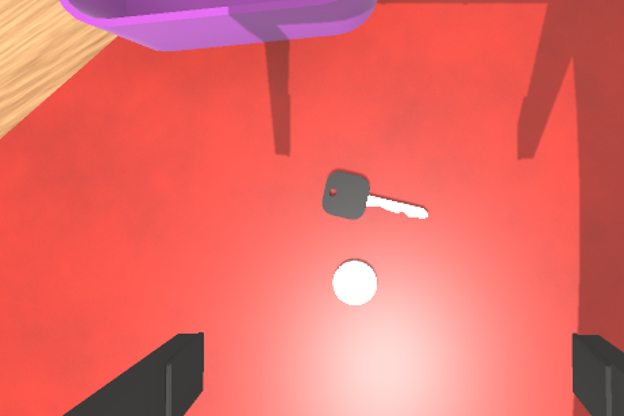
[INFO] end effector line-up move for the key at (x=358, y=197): Left 1.5 centimeters, up 3.8 centimeters
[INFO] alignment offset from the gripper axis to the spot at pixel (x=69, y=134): Left 18.0 centimeters, up 7.3 centimeters
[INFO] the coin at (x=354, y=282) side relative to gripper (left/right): Left
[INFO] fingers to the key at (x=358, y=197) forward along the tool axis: 11.3 centimeters
